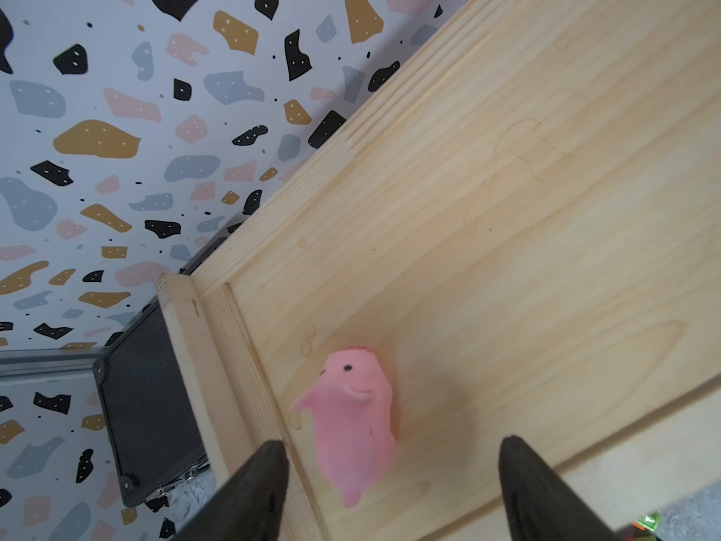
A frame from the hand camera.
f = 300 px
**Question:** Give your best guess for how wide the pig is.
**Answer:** 32 mm.

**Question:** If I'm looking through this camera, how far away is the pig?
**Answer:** 111 mm.

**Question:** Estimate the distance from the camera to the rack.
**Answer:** 114 mm.

